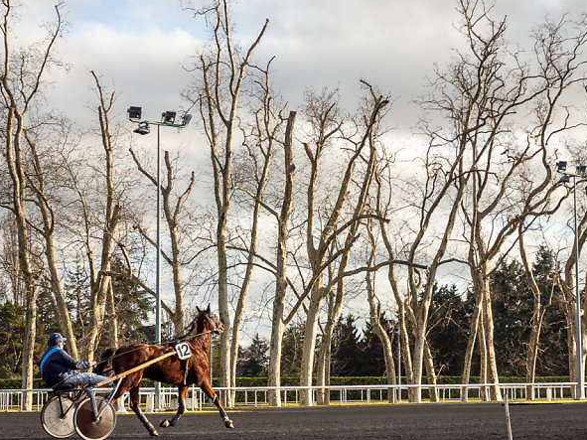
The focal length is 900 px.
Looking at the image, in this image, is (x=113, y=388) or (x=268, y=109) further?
(x=268, y=109)

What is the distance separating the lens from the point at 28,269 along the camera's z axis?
122 feet

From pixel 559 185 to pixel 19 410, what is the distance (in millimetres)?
29721

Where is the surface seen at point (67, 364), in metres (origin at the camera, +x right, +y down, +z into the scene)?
(-4.12, 2.62, 16.27)

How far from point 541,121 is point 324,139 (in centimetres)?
1382

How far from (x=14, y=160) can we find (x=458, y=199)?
2116 cm

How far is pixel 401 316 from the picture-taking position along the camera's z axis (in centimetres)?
4857

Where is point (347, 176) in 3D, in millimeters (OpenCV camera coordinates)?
(2470, -2006, 41502)

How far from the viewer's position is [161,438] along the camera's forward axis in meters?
18.4

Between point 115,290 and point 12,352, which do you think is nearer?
point 115,290

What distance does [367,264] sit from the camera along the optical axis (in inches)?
1888

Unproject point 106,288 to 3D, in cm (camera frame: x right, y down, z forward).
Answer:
(-827, 304, 3970)

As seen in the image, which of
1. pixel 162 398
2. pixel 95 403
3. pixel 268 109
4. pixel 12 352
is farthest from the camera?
pixel 12 352

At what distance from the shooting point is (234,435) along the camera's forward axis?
19.4 metres

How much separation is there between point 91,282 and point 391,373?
60.6 ft

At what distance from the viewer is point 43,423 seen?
648 inches

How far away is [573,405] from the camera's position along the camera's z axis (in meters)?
38.2

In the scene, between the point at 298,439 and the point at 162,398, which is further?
the point at 162,398

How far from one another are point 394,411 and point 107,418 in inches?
697

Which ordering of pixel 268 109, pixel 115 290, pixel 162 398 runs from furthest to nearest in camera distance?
pixel 115 290 > pixel 268 109 > pixel 162 398

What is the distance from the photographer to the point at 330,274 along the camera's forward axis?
4407 cm

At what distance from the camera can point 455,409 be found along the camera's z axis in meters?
34.4

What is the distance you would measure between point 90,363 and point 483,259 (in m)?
33.3
